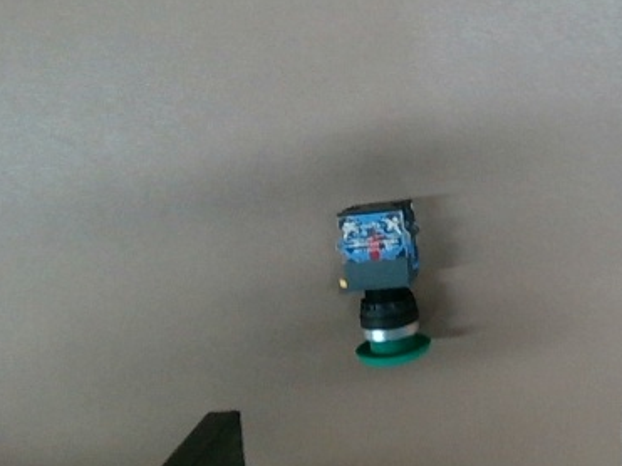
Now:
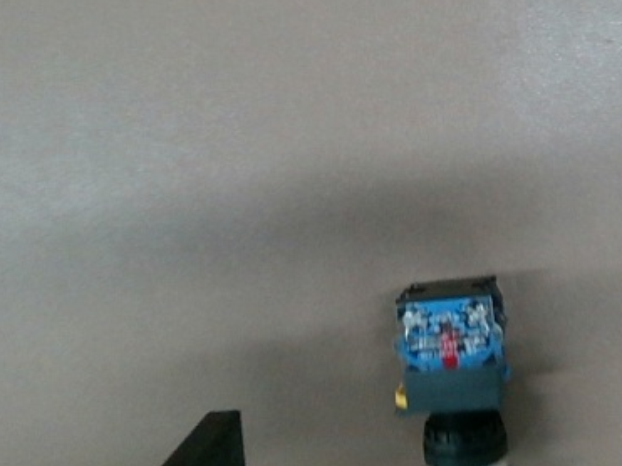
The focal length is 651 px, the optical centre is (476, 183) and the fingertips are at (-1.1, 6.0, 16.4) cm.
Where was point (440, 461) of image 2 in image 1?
[369, 323]
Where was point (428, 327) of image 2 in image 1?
[359, 232]
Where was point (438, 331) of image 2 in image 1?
[366, 234]
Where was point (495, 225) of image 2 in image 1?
[412, 164]
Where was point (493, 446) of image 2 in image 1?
[407, 312]
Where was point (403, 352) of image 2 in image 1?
[343, 249]
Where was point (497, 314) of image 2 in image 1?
[408, 224]
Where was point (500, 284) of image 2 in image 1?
[414, 204]
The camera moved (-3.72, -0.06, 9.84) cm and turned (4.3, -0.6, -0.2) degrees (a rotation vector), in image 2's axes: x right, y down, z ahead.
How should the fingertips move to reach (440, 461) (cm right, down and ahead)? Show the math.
Match in image 1: (369, 323)
Lens distortion: small
With the camera's turn undone = (369, 323) rotated by (-4.3, 0.6, 0.2) degrees = (373, 374)
Disparity in y = 374 - 461 = -87 px
Pixels from centre = 374 - 183 = 191 px
Depth = (focal length × move down - pixels from centre × move ahead) / disparity = (651 × (-0.06) - 191 × 9.84) / (-87) = (-39.06 - 1879.44) / (-87) = -1918.5 / (-87) = 22.1 cm
Right of the camera = (x - centre x) × depth / focal length = (440 - 476) × 22.1 / 651 = -1.2 cm
Down from the camera = (y - centre y) × depth / focal length = (461 - 183) × 22.1 / 651 = 9.4 cm
Offset = (right, down, depth) - fingertips = (-1.2, 9.4, 22.1) - (-1.1, 6.0, 16.4) = (-0.1, 3.4, 5.7) cm
Would closing now pinch that exact spot? no
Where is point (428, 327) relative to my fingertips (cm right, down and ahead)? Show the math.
Match in image 1: (359, 232)
Lens distortion: small
With the camera's turn undone = (359, 232) rotated by (-4.3, 0.6, 0.2) degrees = (365, 281)
Disparity in x = 365 - 428 = -63 px
Pixels from centre = 365 - 476 = -111 px
Depth = (focal length × move right - pixels from centre × move ahead) / disparity = (651 × (-3.72) - (-111) × 9.84) / (-63) = (-2421.72 - (-1092.24)) / (-63) = -1329.48 / (-63) = 21.1 cm
Right of the camera = (x - centre x) × depth / focal length = (428 - 476) × 21.1 / 651 = -1.6 cm
Down from the camera = (y - centre y) × depth / focal length = (327 - 183) × 21.1 / 651 = 4.7 cm
Offset = (right, down, depth) - fingertips = (-1.6, 4.7, 21.1) - (-1.1, 6.0, 16.4) = (-0.5, -1.3, 4.7) cm
Would closing now pinch that exact spot? no
